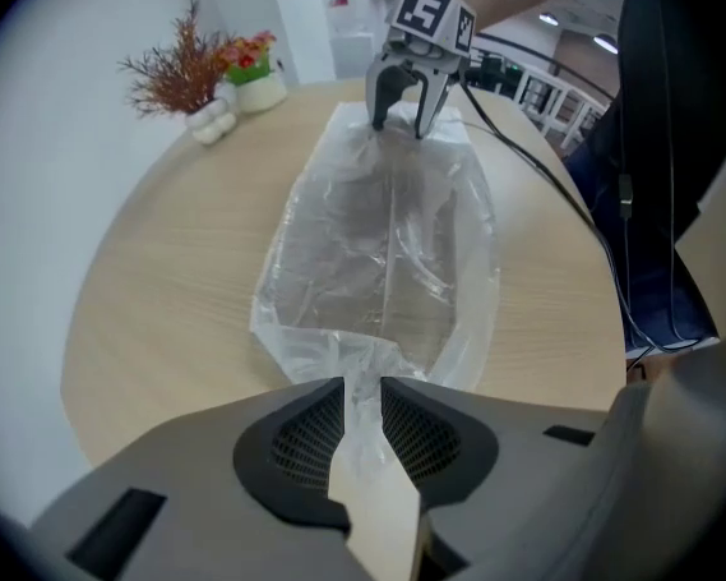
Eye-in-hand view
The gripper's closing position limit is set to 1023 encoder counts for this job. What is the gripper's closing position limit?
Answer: 1023 encoder counts
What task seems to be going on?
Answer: Two grippers are holding a clear plastic bag open over a table.
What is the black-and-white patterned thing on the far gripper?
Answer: A fiducial marker cube
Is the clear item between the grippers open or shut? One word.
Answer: Open
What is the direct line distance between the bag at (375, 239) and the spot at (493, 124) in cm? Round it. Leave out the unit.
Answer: 35
